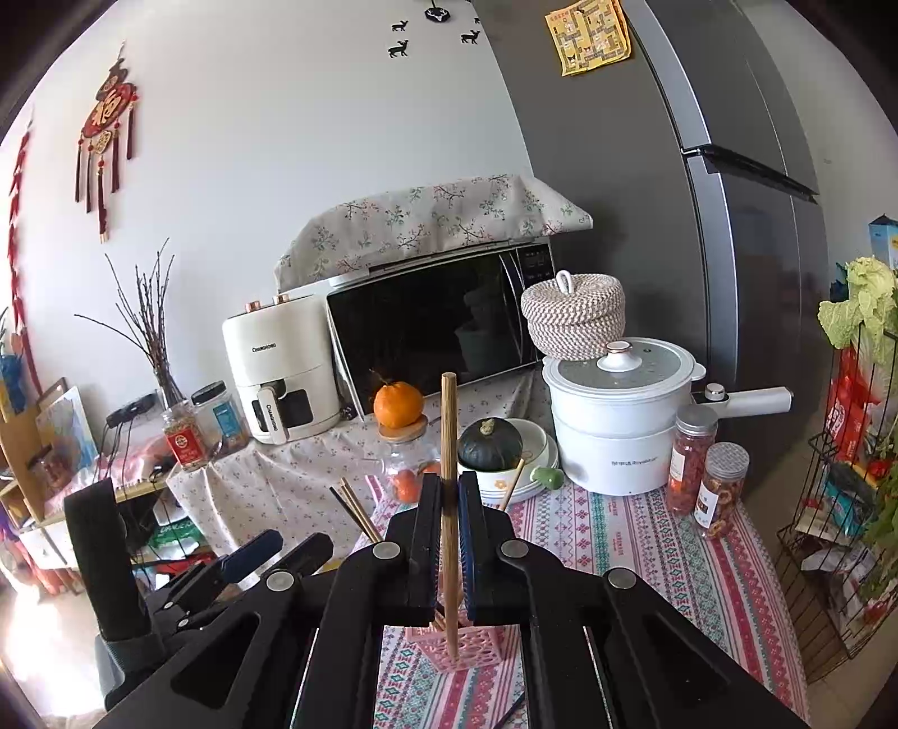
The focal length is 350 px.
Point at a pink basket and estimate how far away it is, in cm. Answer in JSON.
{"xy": [481, 646], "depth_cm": 26.0}
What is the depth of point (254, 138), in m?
0.67
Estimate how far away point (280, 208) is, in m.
0.76
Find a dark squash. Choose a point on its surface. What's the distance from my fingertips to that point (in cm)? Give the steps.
Where the fingertips would meet: at (454, 489), depth ≈ 12.9 cm
Dark squash: at (491, 444), depth ≈ 50.8 cm
Forward = object depth - fingertip depth = 50.8 - 12.9 = 37.9 cm
Right of the fingertips ≈ 5.8 cm
Down from the fingertips ≈ 3.7 cm
Distance = √(forward² + right² + down²) = √(37.9² + 5.8² + 3.7²) = 38.5 cm
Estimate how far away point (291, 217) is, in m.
0.78
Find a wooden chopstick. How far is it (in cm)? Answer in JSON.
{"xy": [450, 596], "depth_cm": 12.9}
